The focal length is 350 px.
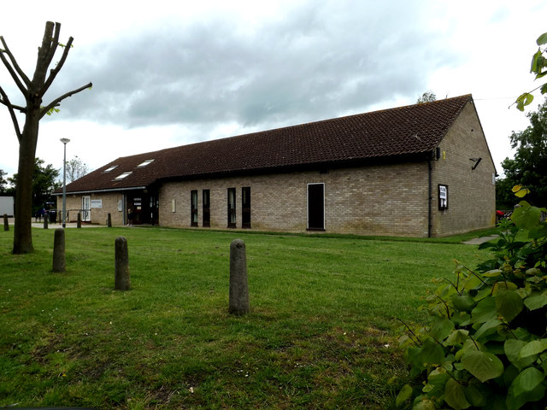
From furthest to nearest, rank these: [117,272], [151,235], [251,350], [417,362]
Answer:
[151,235] → [117,272] → [251,350] → [417,362]

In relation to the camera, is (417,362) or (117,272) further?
(117,272)

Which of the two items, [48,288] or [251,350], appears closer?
[251,350]

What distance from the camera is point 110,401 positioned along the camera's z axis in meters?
2.64

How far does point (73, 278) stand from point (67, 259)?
2.09 m

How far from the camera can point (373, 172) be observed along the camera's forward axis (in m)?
16.0

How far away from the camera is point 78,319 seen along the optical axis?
14.1 feet

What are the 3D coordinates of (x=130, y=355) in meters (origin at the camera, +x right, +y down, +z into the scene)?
(-1.34, 1.42, 3.27)

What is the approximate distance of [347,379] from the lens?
2777 mm

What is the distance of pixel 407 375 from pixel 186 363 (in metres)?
1.86

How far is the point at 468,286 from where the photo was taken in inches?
69.6

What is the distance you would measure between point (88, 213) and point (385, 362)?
32.1m

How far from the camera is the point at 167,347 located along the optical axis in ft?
11.2

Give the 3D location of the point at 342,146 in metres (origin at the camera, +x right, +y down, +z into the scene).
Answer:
(3.57, -3.04, 18.06)

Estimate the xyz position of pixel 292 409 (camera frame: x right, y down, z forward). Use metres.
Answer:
(0.14, 1.44, 2.46)

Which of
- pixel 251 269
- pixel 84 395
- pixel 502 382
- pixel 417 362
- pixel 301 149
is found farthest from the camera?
pixel 301 149

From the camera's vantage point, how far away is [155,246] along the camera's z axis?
1149 centimetres

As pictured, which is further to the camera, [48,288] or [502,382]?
[48,288]

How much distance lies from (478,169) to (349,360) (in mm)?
21008

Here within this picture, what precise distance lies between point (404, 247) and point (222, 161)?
1444cm

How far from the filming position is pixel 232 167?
21203mm

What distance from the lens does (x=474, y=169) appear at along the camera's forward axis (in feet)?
64.8

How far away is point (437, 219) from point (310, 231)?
19.6 ft
